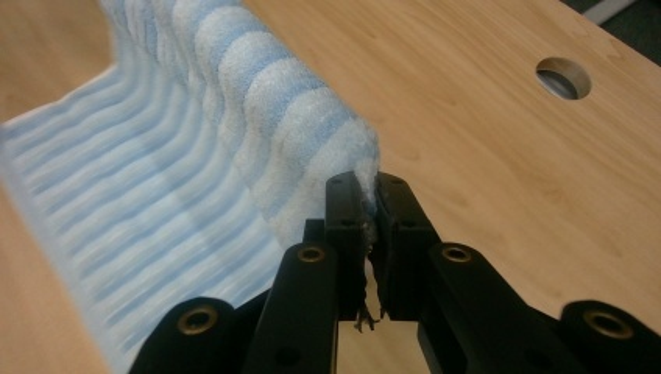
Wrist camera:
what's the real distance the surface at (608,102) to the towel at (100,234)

423 millimetres

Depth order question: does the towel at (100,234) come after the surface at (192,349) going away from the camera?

yes

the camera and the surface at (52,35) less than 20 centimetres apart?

no

